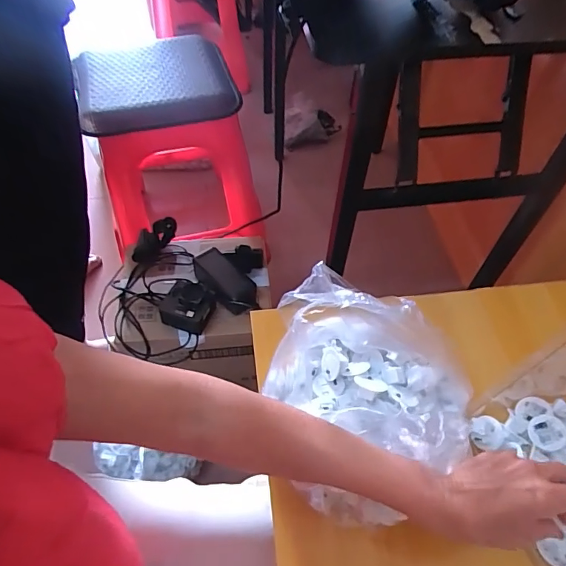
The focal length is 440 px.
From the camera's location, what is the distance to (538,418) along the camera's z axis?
437 mm

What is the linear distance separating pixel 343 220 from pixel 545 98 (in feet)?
3.457

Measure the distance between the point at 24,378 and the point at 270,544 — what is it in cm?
33.4

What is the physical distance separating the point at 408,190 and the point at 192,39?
0.659m

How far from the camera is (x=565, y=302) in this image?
52.8 centimetres

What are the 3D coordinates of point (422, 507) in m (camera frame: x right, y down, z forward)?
(0.107, 0.173, 0.336)

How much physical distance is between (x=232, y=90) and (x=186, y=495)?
79.2 centimetres

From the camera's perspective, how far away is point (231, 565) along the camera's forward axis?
45.3 cm

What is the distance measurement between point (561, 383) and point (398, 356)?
7.38 inches

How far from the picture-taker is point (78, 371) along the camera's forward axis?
0.270m

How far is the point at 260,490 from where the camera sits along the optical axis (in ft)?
1.641

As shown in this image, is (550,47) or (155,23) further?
(155,23)

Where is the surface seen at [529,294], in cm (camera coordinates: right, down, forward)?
(31.9, 1.5, 56.7)

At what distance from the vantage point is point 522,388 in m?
0.467

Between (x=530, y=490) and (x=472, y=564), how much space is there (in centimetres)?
20.5

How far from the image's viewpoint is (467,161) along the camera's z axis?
701 millimetres

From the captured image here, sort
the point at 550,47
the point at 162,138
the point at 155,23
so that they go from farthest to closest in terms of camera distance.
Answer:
1. the point at 155,23
2. the point at 162,138
3. the point at 550,47

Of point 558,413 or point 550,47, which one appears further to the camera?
point 550,47

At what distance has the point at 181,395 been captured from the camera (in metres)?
0.326

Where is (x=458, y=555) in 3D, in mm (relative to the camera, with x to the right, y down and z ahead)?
(192, 298, 479)

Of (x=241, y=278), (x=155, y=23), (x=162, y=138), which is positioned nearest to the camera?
(x=241, y=278)

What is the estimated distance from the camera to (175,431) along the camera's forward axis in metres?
0.329

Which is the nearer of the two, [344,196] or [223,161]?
[344,196]
